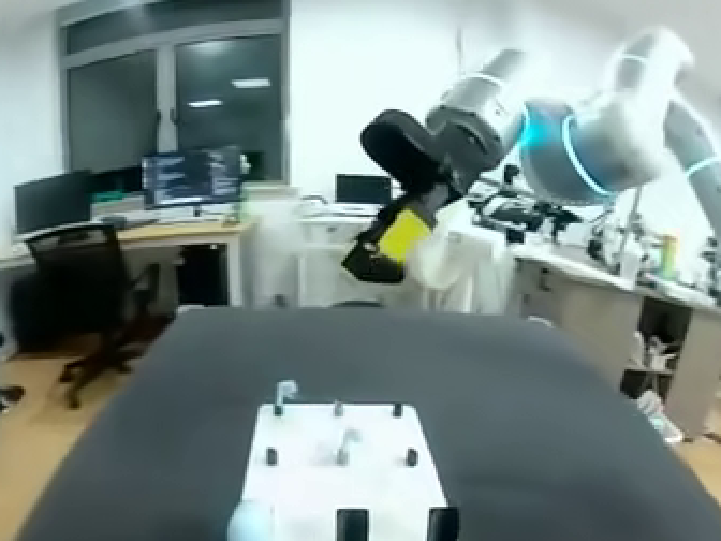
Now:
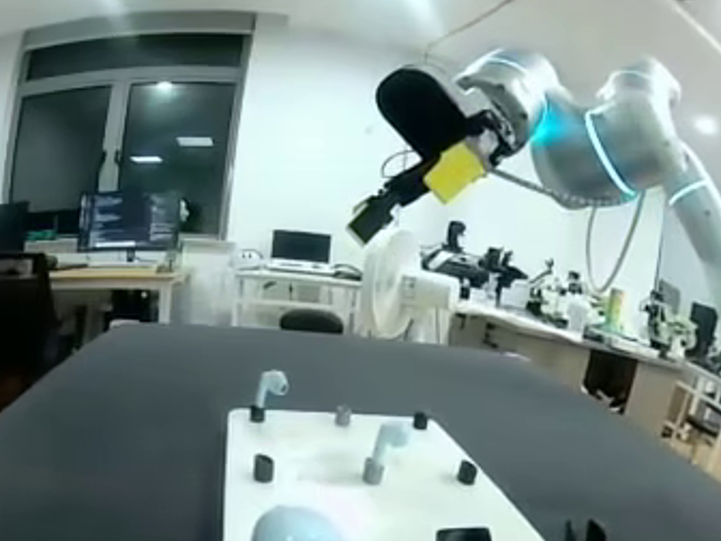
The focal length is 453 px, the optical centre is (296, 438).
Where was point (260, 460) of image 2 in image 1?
[269, 451]
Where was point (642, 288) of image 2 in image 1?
[699, 235]
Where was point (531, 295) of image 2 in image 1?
[593, 234]
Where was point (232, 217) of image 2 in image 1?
[294, 165]
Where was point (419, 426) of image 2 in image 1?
[396, 414]
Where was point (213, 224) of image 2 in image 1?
[276, 171]
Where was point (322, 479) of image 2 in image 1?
[312, 462]
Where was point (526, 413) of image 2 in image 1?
[510, 391]
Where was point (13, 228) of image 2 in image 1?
[78, 195]
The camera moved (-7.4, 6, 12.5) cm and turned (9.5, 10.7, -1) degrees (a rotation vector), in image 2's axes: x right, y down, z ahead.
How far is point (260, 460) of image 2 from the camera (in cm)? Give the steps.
Same point in image 1: (269, 451)
Lens distortion: small
Corrected for the turn = (269, 451) rotated by (-9.5, -10.7, 1) degrees = (180, 528)
Shift in x = 180 - 260 = -80 px
Pixels from centre = 180 - 296 = -116 px
Depth = (focal length * move right - pixels from centre * move ahead) / shift = (453 * (-7.4) - (-116) * 12.5) / (-80) = (-3352.2 - (-1450)) / (-80) = -1902.2 / (-80) = 23.8 cm
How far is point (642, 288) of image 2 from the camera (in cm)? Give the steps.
Same point in image 1: (699, 235)
Lens distortion: too large to triangulate
Estimated depth ~ 251.5 cm
